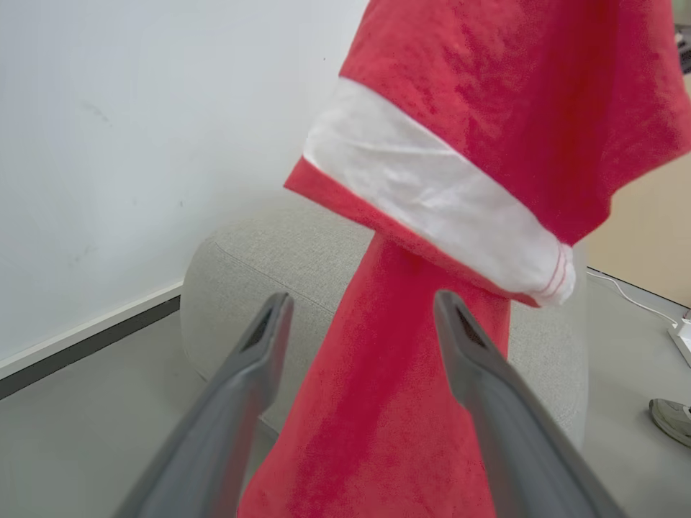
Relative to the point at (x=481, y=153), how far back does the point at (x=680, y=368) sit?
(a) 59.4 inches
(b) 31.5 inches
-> b
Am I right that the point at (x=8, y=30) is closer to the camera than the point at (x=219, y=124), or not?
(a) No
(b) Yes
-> b
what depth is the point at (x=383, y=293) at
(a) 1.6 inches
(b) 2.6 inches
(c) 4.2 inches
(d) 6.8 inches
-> d
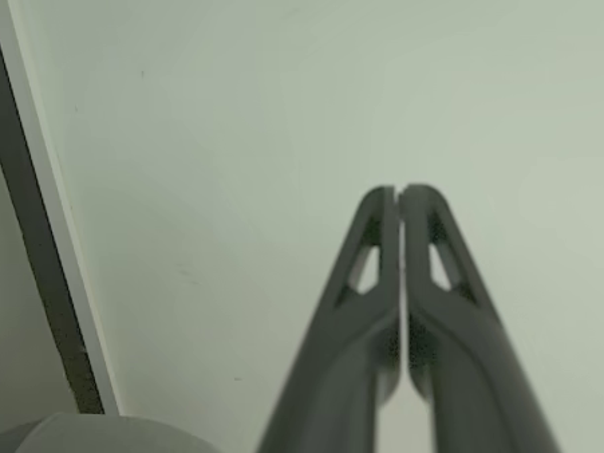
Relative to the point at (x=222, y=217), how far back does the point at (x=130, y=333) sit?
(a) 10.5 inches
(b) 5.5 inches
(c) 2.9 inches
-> b
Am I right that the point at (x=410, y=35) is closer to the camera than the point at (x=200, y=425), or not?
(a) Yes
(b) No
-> a
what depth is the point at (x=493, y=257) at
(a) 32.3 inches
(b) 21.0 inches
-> a
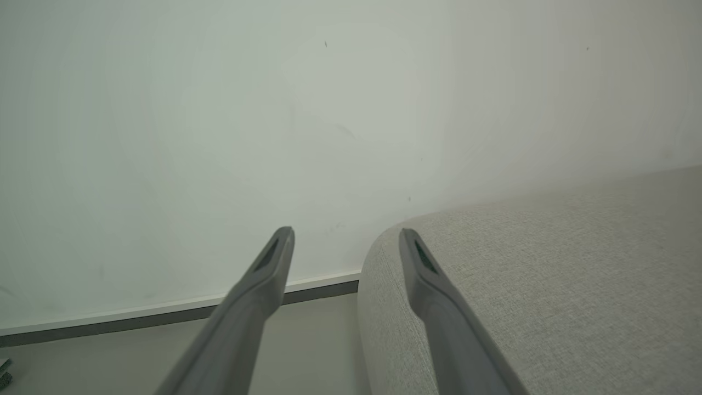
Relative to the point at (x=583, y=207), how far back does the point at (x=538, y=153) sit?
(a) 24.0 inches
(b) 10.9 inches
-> b
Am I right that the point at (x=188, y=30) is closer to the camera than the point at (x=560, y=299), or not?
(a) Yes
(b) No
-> b
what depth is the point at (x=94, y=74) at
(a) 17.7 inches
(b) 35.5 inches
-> a
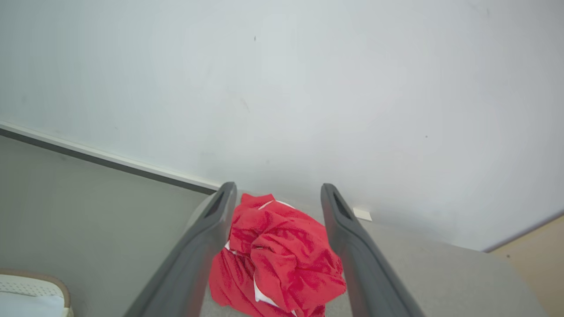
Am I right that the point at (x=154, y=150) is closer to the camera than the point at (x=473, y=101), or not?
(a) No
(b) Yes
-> a
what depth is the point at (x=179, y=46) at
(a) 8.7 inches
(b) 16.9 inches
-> b
